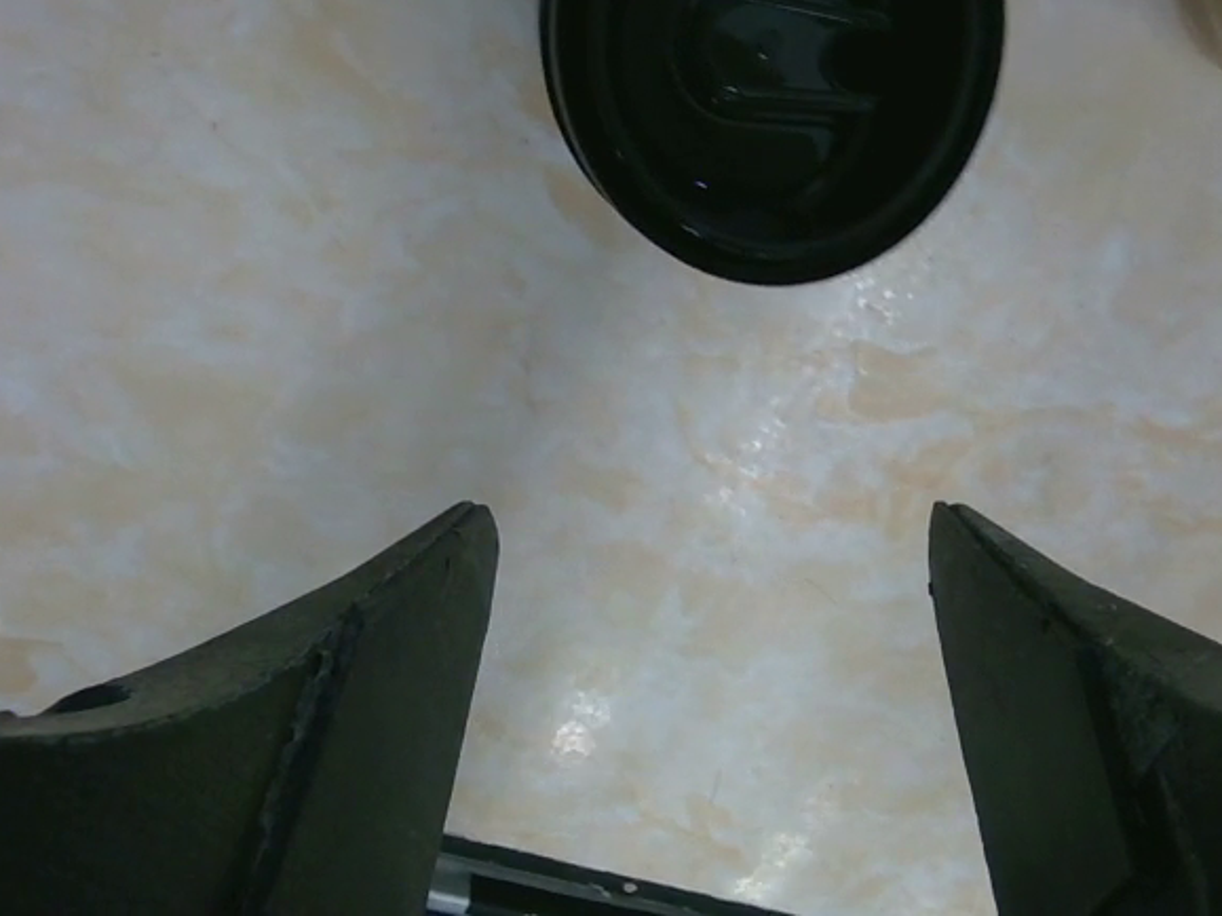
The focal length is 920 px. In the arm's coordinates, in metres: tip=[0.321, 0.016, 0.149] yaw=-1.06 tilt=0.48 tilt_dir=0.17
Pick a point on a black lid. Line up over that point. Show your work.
Black lid: at (771, 34)
Going straight down, the gripper lands at: (632, 293)
Offset right in the picture ≈ 0.024 m
Offset up in the picture ≈ 0.072 m
Picture right, in the arm's axes = (cos(yaw), sin(yaw)) = (cos(-1.06), sin(-1.06)) = (0.489, -0.872)
Picture up, in the arm's axes = (-sin(yaw), cos(yaw)) = (0.872, 0.489)
Move = offset right × picture right + offset up × picture up = 0.024 × (0.489, -0.872) + 0.072 × (0.872, 0.489) = (0.075, 0.014) m
New position = tip + move = (0.321, 0.016) + (0.075, 0.014) = (0.396, 0.030) m
Length of the move = √(0.075² + 0.014²) = 0.076 m
Lined up to begin with (within 0.02 m)? 0.076 ≥ 0.02, so no
